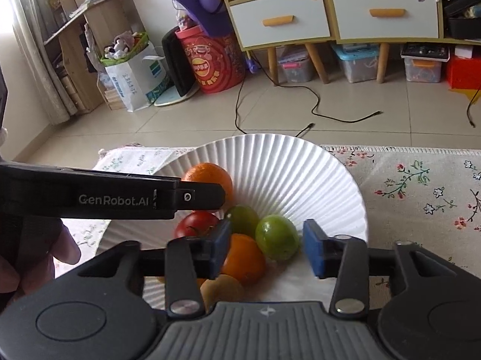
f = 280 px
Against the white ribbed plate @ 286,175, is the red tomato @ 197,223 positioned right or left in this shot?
left

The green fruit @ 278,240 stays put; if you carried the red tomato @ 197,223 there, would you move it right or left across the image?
right

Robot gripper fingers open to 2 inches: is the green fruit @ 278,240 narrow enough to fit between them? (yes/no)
yes

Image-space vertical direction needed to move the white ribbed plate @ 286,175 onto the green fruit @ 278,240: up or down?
down

